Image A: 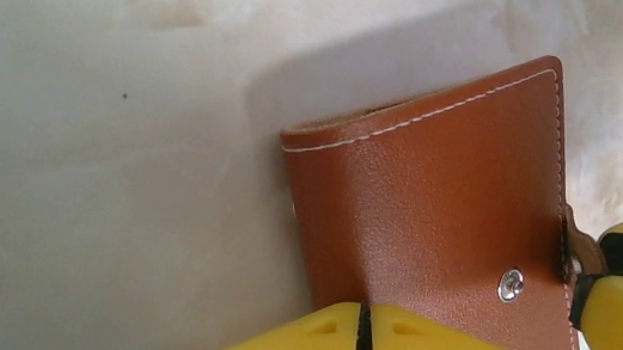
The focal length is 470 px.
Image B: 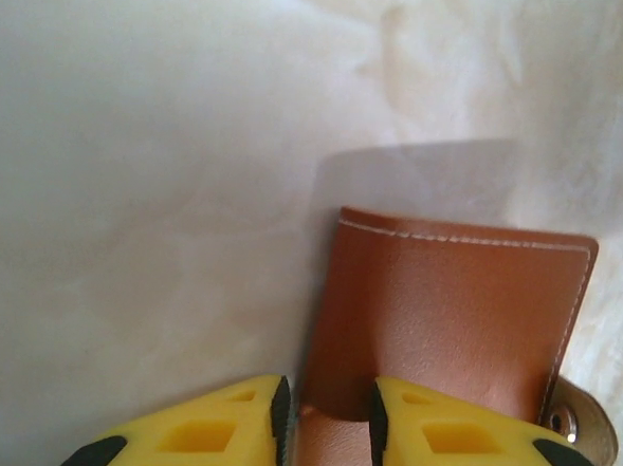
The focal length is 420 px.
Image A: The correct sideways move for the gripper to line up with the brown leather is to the right.
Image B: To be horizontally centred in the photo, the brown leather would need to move left.
